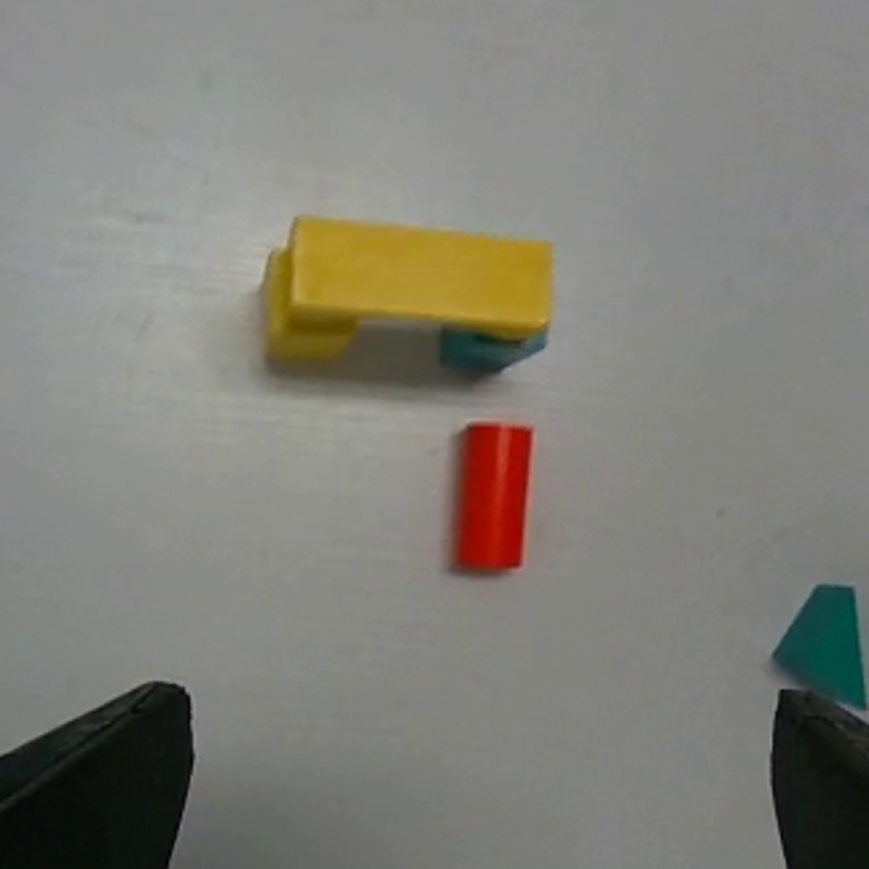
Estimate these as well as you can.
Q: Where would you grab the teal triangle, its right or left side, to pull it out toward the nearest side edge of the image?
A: Right
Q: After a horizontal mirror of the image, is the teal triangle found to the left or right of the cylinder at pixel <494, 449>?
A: Left
